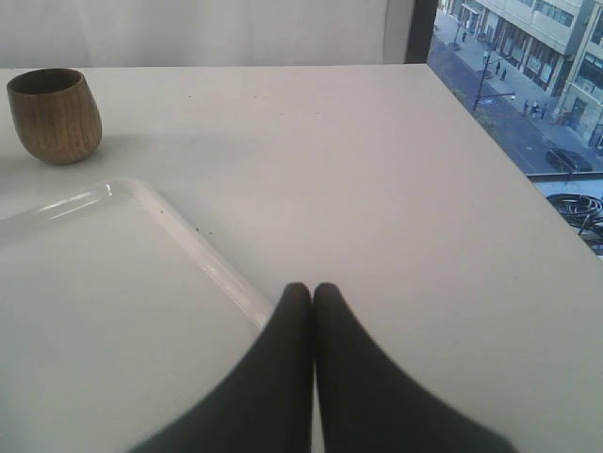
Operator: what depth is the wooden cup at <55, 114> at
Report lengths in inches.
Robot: Estimated at 16.6 inches.
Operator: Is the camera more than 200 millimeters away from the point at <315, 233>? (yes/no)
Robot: yes
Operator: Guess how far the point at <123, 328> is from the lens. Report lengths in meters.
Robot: 0.298 meters, roughly.
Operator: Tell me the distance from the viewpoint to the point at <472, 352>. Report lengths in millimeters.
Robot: It's about 285 millimeters away.
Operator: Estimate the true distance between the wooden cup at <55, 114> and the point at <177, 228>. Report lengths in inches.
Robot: Roughly 6.6 inches in a straight line.
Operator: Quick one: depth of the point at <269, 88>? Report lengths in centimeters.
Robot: That's 63.0 centimeters.
